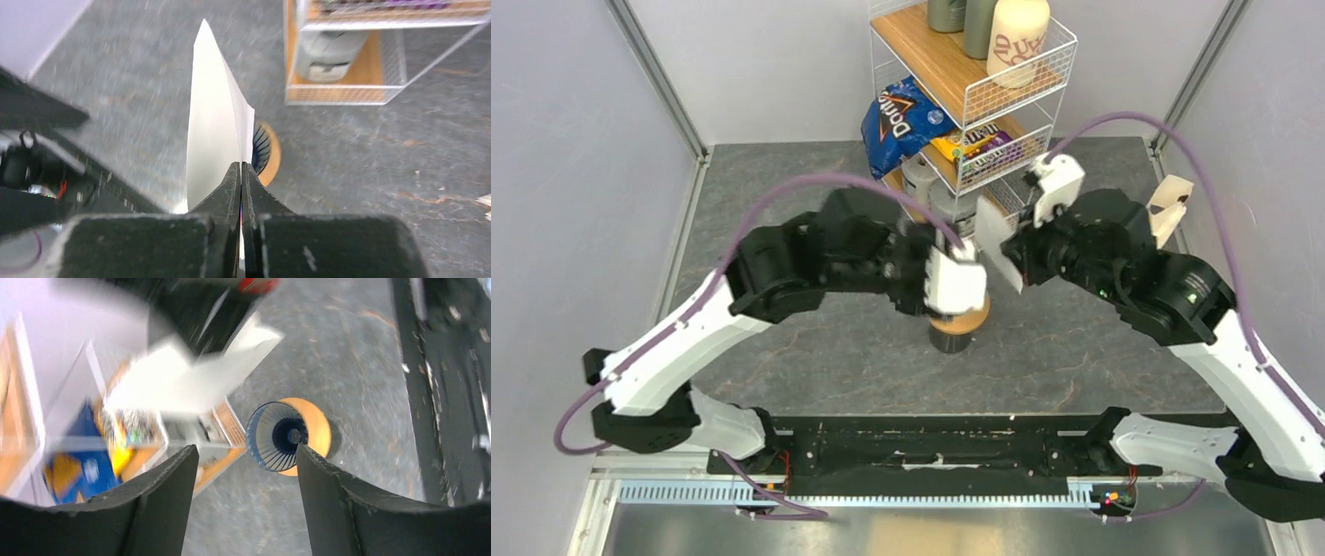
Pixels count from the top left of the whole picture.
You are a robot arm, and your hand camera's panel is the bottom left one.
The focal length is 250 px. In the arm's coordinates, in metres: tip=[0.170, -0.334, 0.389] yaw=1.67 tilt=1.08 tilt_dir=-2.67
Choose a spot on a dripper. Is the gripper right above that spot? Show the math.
Dripper: at (276, 436)
Where the gripper would land: (363, 442)
Offset right in the picture ≈ -0.102 m
Offset up in the picture ≈ 0.011 m
Picture right, in the arm's axes = (cos(yaw), sin(yaw)) = (cos(1.67), sin(1.67)) = (-0.099, 0.995)
Picture up, in the arm's axes = (-sin(yaw), cos(yaw)) = (-0.995, -0.099)
Move = offset right * picture right + offset up * picture up = -0.102 * (-0.099, 0.995) + 0.011 * (-0.995, -0.099) = (-0.001, -0.103) m
New position = tip + move = (0.170, -0.334) + (-0.001, -0.103) = (0.169, -0.437) m
Length of the move = sqrt((-0.001)^2 + (-0.103)^2) = 0.103 m
Lined up (within 0.02 m)? 0.103 >= 0.02, so no
